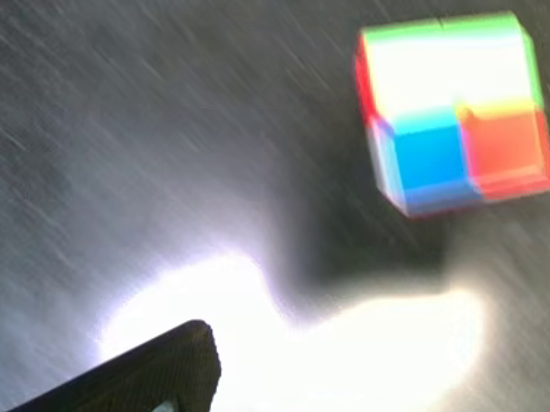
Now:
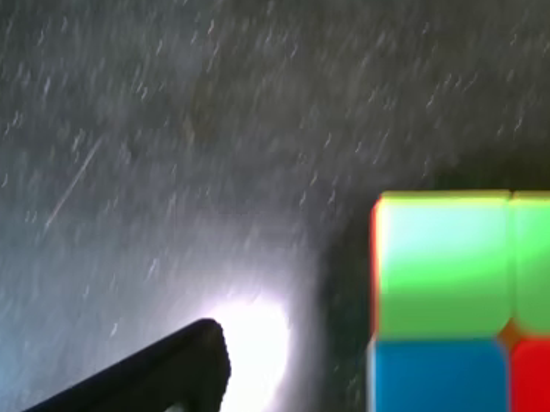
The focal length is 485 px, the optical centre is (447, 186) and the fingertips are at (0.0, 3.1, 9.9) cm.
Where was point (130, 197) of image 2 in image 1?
[161, 98]
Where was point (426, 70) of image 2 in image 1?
out of view
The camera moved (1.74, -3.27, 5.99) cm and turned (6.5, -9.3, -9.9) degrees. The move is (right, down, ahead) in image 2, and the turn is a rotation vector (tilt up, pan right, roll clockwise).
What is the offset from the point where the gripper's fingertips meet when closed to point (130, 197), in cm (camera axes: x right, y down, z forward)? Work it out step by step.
Match in image 1: (161, 98)
Lens distortion: small
Corrected for the turn = (161, 98) rotated by (-6.5, 9.3, 9.9) degrees = (275, 121)
Parallax in x = 275 - 130 = 145 px
Pixels from centre = 275 - 447 = -172 px
Depth = (focal length * move right - pixels from centre * move ahead) / parallax = (485 * 1.74 - (-172) * 5.99) / 145 = (843.9 - (-1030.28)) / 145 = 1874.18 / 145 = 12.9 cm
Right of the camera = (x - centre x) * depth / focal length = (130 - 447) * 12.9 / 485 = -8.4 cm
Down from the camera = (y - centre y) * depth / focal length = (197 - 186) * 12.9 / 485 = 0.3 cm
From the fingertips = (right, down, depth) - fingertips = (-8.4, 0.3, 12.9) - (0.0, 3.1, 9.9) = (-8.4, -2.8, 3.0) cm
Between the fingers? no
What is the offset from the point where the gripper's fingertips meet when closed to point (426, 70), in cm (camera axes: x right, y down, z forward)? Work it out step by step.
Match in image 1: out of view, so can't triangulate
Estimated depth ~ 14.1 cm
Right of the camera = (x - centre x) * depth / focal length = (426 - 447) * 14.1 / 485 = -0.6 cm
Down from the camera = (y - centre y) * depth / focal length = (70 - 186) * 14.1 / 485 = -3.4 cm
From the fingertips = (right, down, depth) - fingertips = (-0.6, -3.4, 14.1) - (0.0, 3.1, 9.9) = (-0.6, -6.5, 4.2) cm
Between the fingers? no
